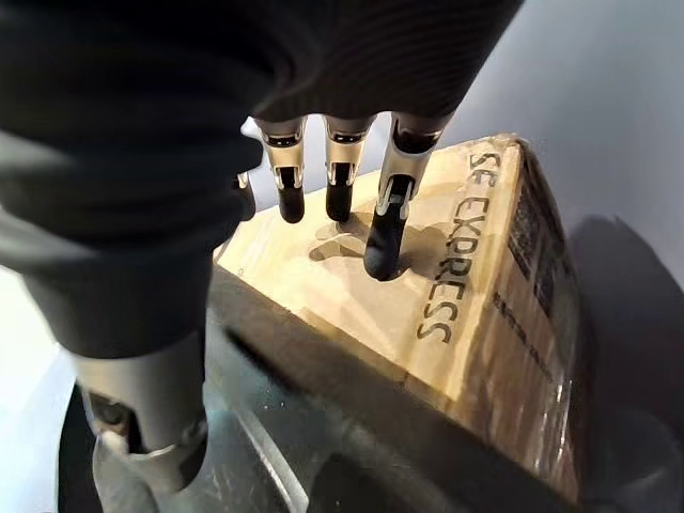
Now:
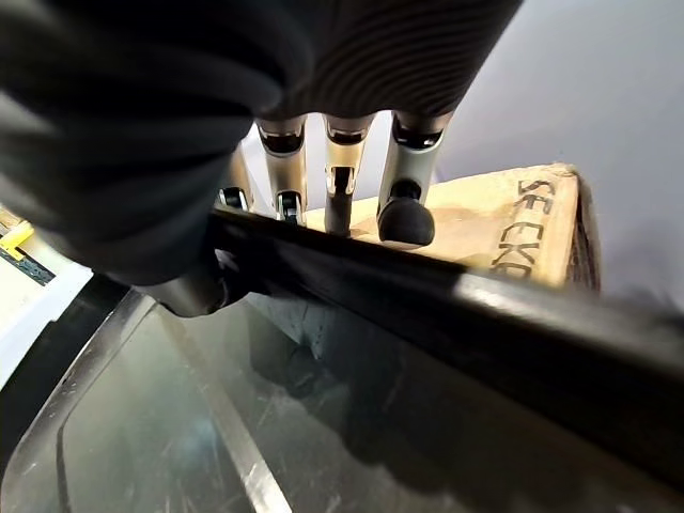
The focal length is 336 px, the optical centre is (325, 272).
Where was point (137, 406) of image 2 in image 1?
hidden
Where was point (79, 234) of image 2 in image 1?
on the gripper
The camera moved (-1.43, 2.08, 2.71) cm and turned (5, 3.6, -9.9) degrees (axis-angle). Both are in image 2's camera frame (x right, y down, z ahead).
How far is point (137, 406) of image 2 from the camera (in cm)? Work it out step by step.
Same point in image 1: hidden, so can't triangulate
Depth by eye ~ 16.2 cm
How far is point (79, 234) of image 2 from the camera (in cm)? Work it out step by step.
Same point in image 1: it moves with the camera, so can't triangulate
Depth by eye ~ 6.2 cm
